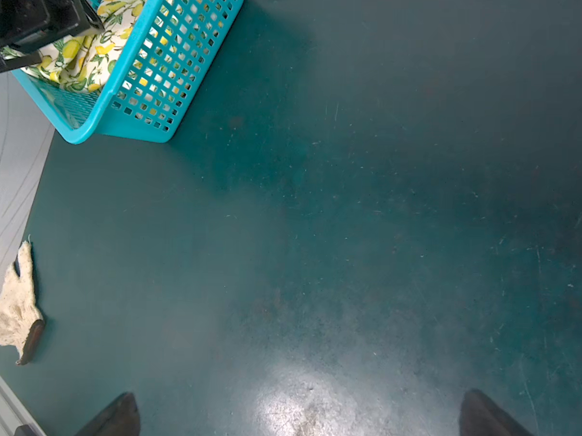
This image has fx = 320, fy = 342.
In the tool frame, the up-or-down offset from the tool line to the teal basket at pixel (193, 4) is 5.1 inches up.
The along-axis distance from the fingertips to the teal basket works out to 13.0 inches.
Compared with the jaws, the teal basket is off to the left.
